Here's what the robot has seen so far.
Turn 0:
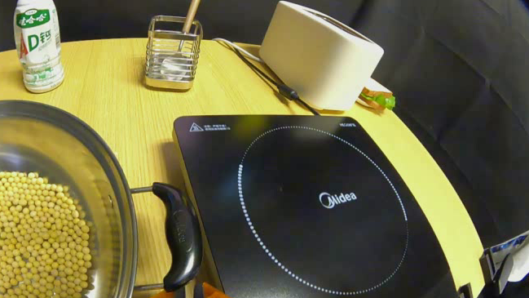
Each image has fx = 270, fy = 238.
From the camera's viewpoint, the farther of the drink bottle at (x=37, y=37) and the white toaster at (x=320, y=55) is the white toaster.
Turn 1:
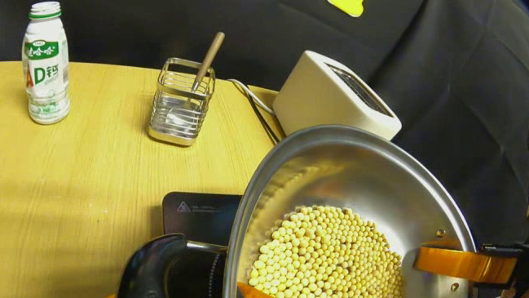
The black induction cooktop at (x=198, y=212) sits 23 centimetres from the camera.
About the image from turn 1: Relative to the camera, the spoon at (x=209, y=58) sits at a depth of 38 centimetres.
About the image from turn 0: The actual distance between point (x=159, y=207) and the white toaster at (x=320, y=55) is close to 34 centimetres.
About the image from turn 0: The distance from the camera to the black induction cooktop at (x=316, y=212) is 20 centimetres.
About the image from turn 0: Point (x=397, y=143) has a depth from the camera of 49 centimetres.
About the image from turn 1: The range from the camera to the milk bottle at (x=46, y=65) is 23 centimetres.
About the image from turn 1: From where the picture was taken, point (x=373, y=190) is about 25 centimetres away.
